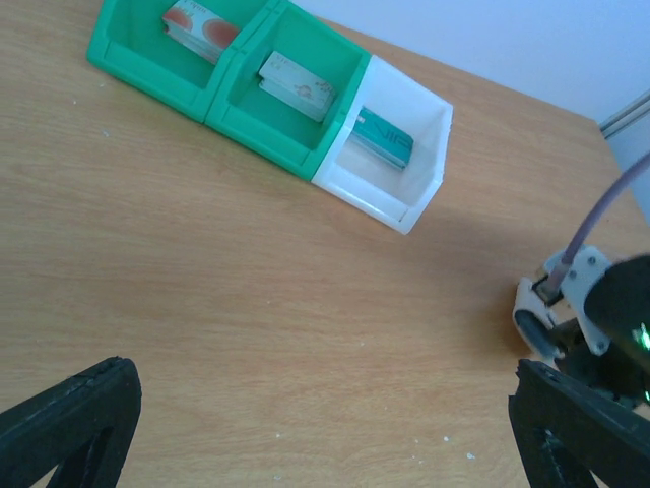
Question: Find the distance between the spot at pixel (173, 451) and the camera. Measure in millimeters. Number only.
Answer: 282

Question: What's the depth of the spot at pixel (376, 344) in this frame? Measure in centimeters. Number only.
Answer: 38.8

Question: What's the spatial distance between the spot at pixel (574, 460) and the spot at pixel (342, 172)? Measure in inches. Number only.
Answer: 14.0

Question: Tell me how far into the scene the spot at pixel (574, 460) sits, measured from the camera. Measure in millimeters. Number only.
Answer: 78

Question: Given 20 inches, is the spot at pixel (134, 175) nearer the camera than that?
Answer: Yes.

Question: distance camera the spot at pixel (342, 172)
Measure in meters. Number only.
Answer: 0.413

